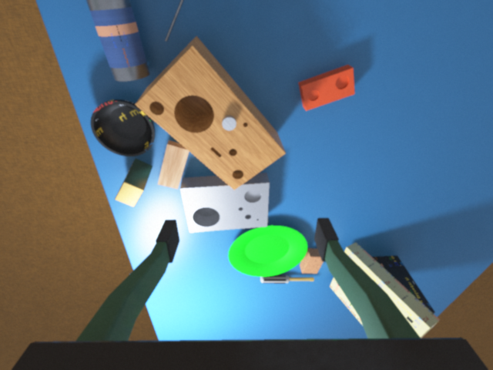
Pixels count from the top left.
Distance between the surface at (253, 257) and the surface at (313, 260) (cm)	14.0 cm
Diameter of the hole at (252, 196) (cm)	3.1 cm
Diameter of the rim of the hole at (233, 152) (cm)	1.2 cm
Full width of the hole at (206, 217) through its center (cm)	5.1 cm
